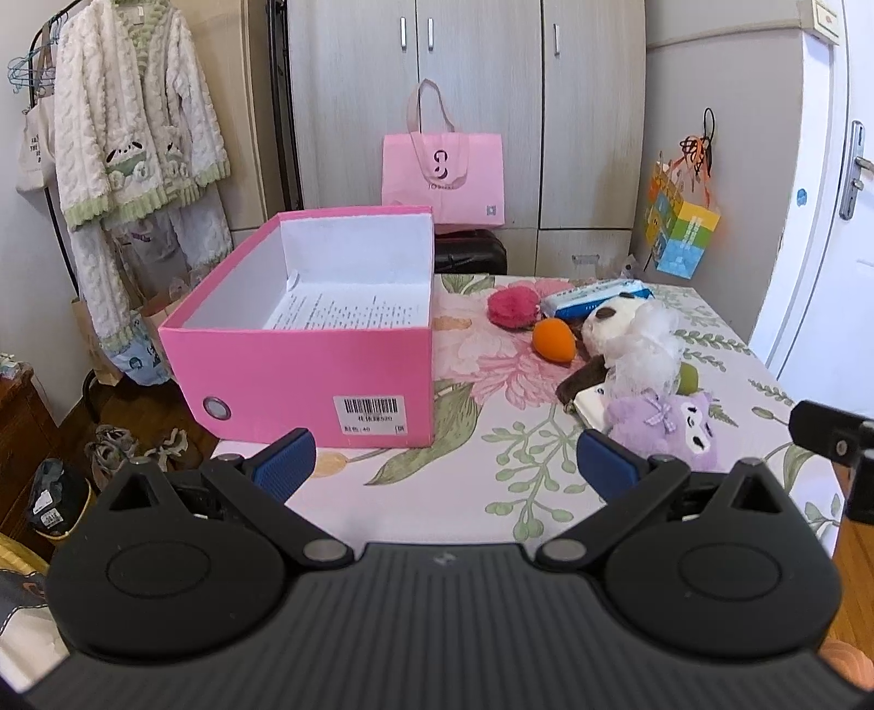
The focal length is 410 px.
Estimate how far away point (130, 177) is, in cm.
70.6
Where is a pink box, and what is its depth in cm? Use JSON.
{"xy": [353, 331], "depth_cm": 24.3}
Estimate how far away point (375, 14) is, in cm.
82.5
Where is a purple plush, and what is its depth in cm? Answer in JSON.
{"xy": [648, 422], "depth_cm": 26.5}
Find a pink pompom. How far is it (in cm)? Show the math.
Pixel: (514, 306)
Edge pixels: (487, 308), (538, 308)
Size in the image = 538 - 487 = 51 px
Physical size ≈ 5.6 cm
Distance = focal length · physical size / size in the image = 410 · 5.6 / 51 = 45.0 cm
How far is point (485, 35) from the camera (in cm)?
88.4
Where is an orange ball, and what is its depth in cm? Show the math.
Pixel: (553, 341)
Edge pixels: (532, 340), (576, 340)
Size in the image = 576 - 532 = 44 px
Physical size ≈ 4.3 cm
Distance = focal length · physical size / size in the image = 410 · 4.3 / 44 = 40.1 cm
